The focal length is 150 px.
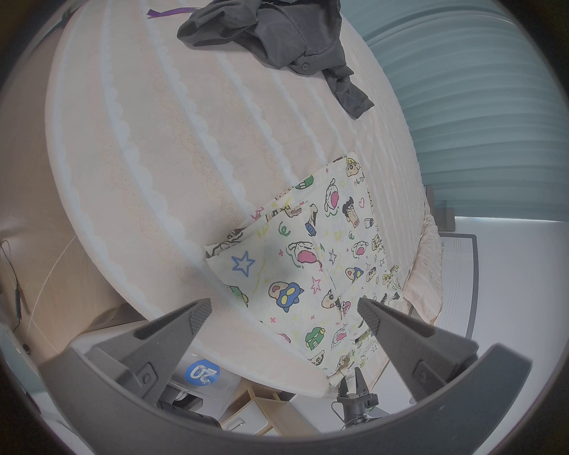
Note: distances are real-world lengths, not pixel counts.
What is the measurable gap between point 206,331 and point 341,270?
23.8cm

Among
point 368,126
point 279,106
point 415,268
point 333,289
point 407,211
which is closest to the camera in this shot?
point 279,106

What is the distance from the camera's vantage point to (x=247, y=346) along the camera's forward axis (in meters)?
0.171

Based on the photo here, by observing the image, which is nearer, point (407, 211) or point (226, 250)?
point (226, 250)

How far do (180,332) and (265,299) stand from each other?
0.425 feet

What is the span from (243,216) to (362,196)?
0.269 m

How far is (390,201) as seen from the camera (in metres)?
0.417

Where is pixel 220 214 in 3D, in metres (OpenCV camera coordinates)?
(-0.066, -0.014, 0.155)

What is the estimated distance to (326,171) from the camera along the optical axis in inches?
9.37

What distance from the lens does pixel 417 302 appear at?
60.8cm

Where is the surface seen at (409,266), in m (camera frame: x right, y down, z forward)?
(0.615, 0.189, 0.609)

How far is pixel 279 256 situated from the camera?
17.8 centimetres

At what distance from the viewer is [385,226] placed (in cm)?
39.5

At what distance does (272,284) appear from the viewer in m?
0.178

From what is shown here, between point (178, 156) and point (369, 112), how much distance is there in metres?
0.515

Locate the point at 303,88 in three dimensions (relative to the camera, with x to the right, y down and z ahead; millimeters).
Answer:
(37, -256, 219)

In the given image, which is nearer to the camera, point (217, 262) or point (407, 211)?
point (217, 262)

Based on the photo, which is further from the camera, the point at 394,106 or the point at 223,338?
the point at 394,106

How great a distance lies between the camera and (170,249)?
0.127 metres

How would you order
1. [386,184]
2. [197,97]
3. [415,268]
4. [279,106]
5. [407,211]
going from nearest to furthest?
[197,97], [279,106], [386,184], [407,211], [415,268]

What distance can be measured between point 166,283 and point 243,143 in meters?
0.174

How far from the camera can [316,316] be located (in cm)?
22.7

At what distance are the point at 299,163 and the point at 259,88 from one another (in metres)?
0.128
